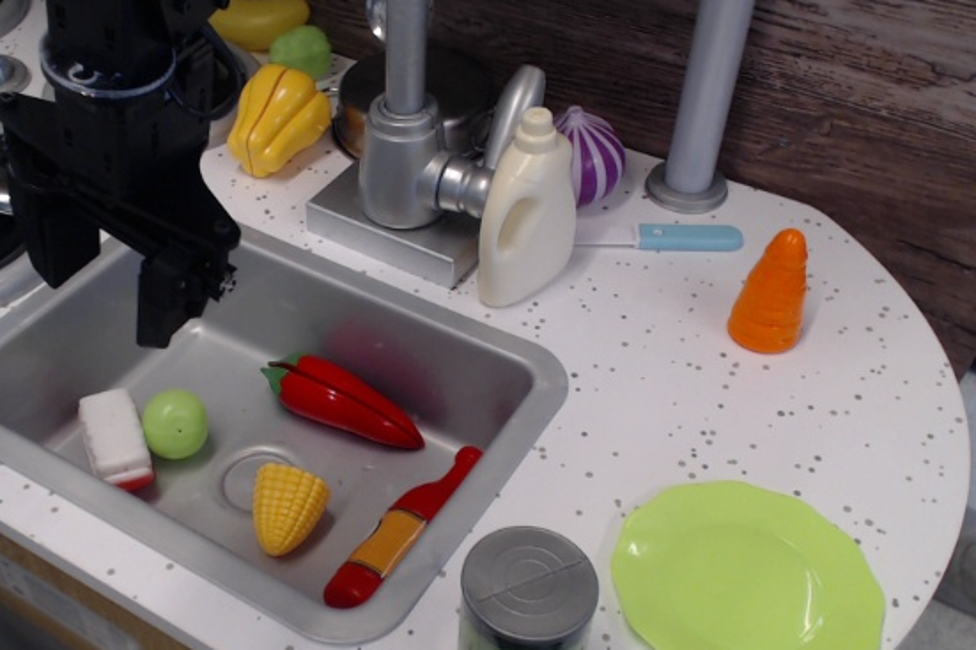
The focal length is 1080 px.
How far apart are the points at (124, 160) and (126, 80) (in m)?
0.030
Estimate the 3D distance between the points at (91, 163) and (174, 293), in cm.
5.0
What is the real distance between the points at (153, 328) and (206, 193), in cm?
5.5
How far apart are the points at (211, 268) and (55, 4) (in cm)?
9.4
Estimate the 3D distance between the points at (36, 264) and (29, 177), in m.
0.041
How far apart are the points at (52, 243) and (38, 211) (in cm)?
1.9
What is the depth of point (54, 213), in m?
0.388
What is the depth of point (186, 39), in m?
0.341
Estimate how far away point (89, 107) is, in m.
0.332
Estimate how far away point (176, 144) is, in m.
0.362
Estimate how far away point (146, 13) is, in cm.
31.1
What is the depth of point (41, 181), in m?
0.375
